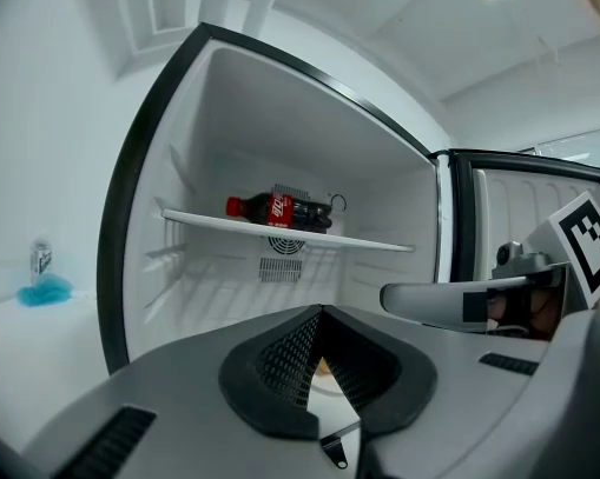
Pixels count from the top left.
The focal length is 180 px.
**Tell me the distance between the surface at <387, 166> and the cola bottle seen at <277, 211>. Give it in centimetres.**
21.8 centimetres

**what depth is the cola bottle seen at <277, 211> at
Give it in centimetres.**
24.5 centimetres

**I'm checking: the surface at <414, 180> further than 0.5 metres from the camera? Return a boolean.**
false

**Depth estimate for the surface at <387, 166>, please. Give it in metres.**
0.285 metres

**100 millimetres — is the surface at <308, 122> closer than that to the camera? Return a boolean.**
false

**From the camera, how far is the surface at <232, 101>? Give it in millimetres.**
171 millimetres

